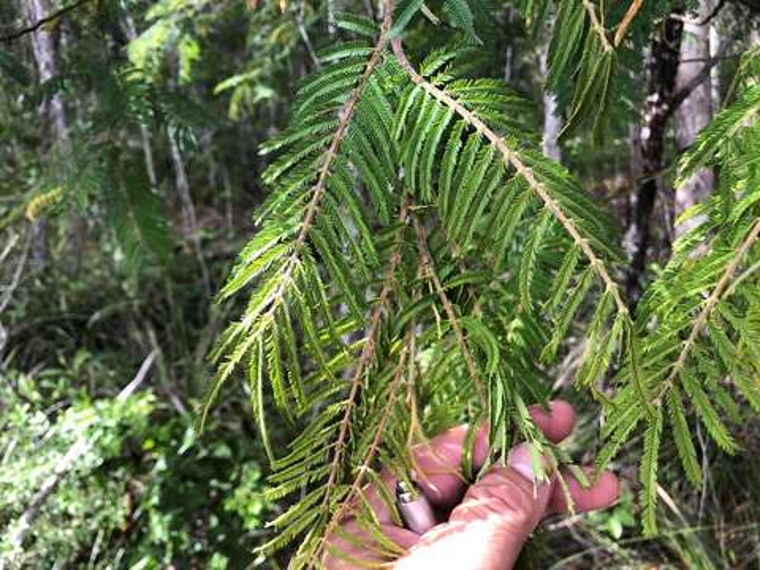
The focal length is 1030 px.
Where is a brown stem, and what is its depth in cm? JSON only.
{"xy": [364, 353], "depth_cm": 41.2}
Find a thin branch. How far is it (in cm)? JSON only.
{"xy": [309, 212], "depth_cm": 37.4}
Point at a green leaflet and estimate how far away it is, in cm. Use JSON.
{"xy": [651, 474], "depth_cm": 37.6}
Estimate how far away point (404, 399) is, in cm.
40.9
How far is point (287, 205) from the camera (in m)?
0.38
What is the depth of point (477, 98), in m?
0.39
